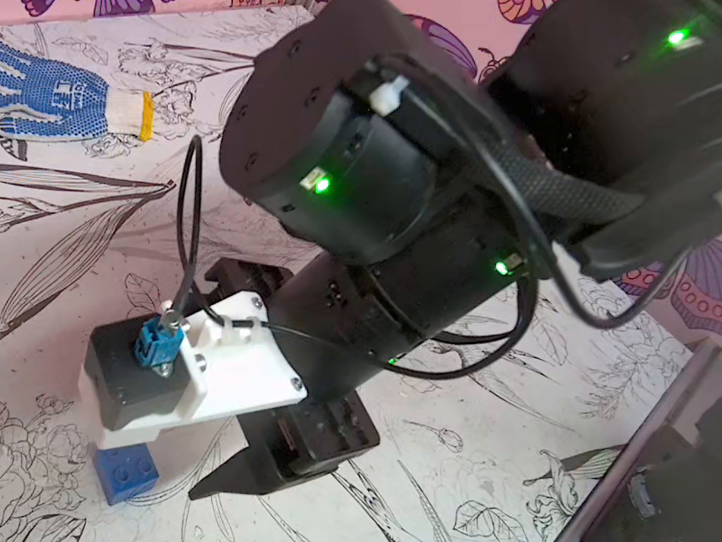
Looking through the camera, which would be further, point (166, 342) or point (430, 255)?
point (430, 255)

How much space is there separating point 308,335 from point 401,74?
11.3 cm

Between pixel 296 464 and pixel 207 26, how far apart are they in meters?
0.67

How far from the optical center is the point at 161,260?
0.46 m

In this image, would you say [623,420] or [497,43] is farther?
[497,43]

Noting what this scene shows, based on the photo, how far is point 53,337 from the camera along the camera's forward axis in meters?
0.37

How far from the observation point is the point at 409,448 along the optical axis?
473 millimetres

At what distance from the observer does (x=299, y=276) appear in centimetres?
26.1

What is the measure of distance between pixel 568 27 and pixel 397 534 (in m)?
0.33

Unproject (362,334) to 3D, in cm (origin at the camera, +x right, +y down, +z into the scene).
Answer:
(-0.2, 2.5, 24.3)

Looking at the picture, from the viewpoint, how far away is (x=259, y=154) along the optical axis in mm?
183

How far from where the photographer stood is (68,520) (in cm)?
30.3

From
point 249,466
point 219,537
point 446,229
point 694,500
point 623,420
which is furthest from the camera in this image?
point 623,420

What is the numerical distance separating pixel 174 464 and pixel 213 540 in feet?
0.17

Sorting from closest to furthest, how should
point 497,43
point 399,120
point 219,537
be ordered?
1. point 399,120
2. point 219,537
3. point 497,43

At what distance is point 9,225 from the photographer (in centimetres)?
40.5

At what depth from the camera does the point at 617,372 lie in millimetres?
671

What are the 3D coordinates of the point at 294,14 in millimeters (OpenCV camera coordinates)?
(-111, -371, 894)

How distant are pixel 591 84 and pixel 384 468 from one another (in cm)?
31.7

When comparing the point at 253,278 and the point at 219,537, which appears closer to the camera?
the point at 253,278

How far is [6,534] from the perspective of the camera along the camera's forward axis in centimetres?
28.0

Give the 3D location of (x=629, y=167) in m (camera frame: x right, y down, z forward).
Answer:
(0.077, -0.029, 0.202)

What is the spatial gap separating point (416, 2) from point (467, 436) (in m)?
0.60
